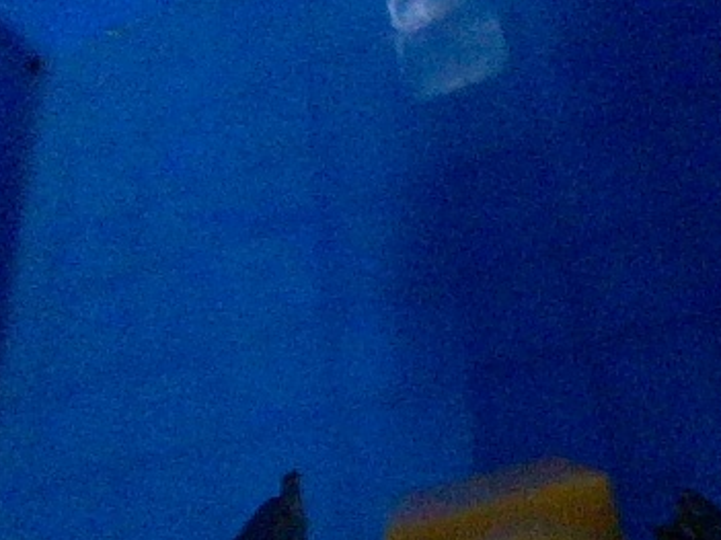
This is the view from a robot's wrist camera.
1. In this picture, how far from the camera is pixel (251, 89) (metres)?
0.283
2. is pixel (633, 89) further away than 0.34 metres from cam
no
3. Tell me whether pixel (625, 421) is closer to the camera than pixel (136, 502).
yes
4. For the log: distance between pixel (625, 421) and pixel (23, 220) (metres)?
0.216
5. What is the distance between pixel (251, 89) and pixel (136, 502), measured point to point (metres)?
0.138
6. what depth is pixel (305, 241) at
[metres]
0.245
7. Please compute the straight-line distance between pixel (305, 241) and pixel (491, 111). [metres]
0.066
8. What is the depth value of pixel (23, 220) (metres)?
0.297
